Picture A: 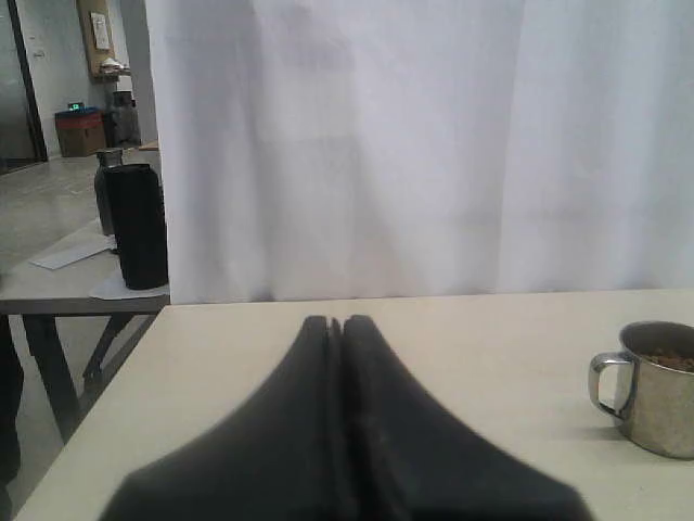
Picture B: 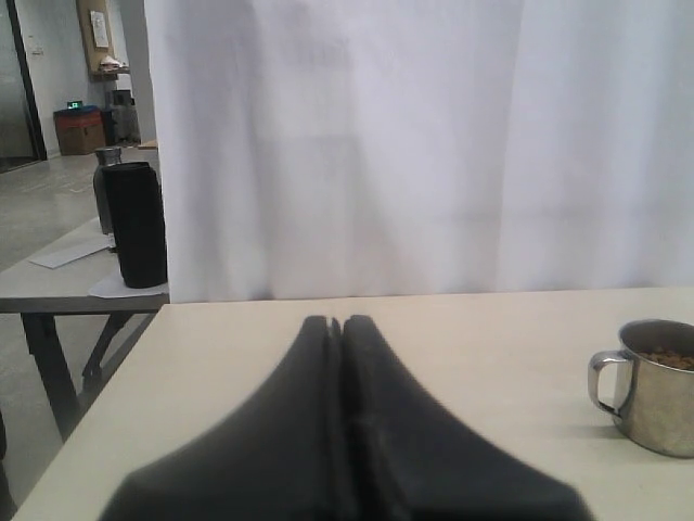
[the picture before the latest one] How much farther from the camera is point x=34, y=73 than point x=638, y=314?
3562 millimetres
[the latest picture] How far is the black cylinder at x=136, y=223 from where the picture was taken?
782 millimetres
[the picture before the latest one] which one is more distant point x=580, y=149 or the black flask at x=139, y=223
The black flask at x=139, y=223
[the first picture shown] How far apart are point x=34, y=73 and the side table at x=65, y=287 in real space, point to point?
4134 millimetres
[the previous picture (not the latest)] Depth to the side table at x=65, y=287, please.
840 millimetres
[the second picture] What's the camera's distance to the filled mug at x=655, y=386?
400 millimetres
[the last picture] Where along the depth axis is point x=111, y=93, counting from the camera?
4402 millimetres
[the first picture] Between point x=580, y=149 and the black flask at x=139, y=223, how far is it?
606 millimetres
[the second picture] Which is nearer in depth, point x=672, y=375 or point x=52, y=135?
Point x=672, y=375
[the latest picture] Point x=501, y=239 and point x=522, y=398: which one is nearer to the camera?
Point x=522, y=398
